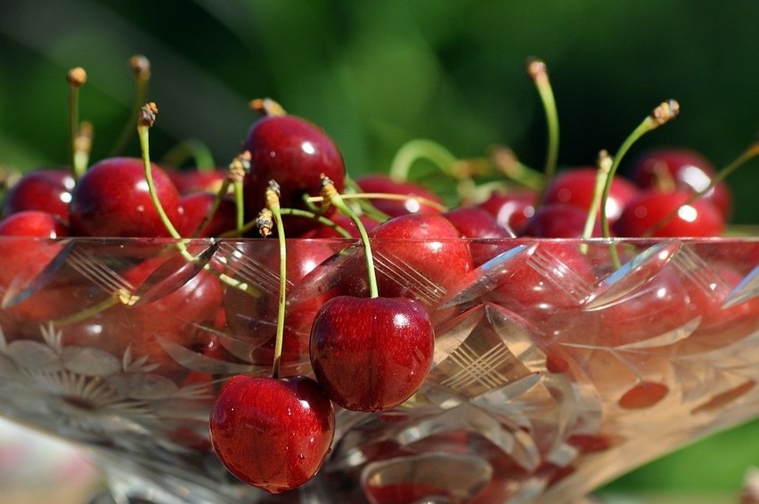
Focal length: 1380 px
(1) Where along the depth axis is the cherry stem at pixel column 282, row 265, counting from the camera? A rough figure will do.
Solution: 26 cm
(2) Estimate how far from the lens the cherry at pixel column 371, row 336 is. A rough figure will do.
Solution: 25 cm
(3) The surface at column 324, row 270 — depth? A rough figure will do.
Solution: 27 cm
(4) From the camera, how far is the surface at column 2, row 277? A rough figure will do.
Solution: 29 cm
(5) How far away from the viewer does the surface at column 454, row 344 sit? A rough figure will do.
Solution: 27 cm
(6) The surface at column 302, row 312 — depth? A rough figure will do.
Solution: 28 cm
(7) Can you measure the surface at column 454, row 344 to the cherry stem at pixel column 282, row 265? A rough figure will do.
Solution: 4 cm
